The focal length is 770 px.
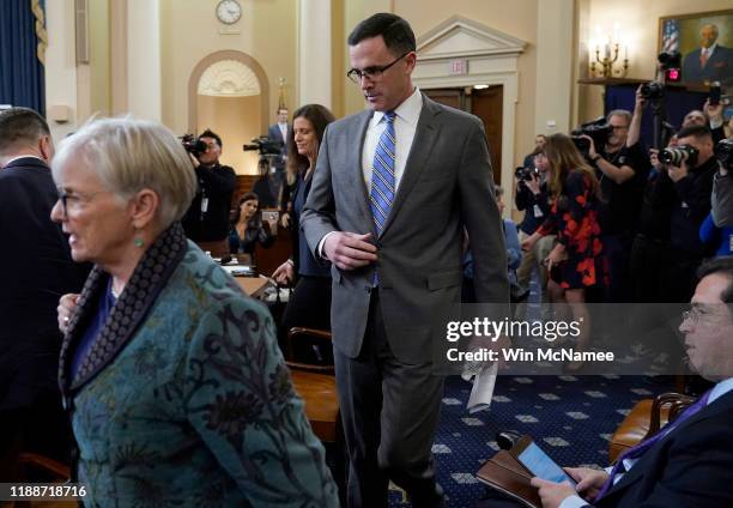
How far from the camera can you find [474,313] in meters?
2.29

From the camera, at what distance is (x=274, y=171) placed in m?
8.85

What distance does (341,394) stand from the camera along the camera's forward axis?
7.50ft

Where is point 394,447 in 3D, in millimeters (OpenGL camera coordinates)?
(78, -539, -2152)

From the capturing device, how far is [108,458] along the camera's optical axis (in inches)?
43.1

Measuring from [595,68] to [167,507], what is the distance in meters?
9.53

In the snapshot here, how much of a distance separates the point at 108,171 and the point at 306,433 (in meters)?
0.49

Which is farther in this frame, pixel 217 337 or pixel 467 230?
pixel 467 230

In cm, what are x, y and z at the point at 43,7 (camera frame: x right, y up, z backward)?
(-371, 283, -888)

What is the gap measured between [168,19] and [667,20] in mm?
8225

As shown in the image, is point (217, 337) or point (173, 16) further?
point (173, 16)

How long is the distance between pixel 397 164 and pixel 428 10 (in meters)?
9.42

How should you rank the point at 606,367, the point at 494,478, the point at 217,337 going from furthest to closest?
1. the point at 606,367
2. the point at 494,478
3. the point at 217,337

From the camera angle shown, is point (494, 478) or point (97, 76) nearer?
point (494, 478)

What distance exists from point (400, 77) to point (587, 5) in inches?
329

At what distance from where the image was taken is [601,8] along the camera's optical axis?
9695mm

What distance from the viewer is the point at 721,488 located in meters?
1.39

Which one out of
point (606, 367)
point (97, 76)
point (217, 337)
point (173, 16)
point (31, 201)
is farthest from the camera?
point (173, 16)

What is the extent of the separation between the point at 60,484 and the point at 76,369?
960 millimetres

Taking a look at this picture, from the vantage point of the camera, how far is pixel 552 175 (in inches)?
190

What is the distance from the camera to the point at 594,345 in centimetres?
534

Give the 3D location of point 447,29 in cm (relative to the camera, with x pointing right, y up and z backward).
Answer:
(112, 311, -1070)

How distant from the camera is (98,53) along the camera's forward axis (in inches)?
381
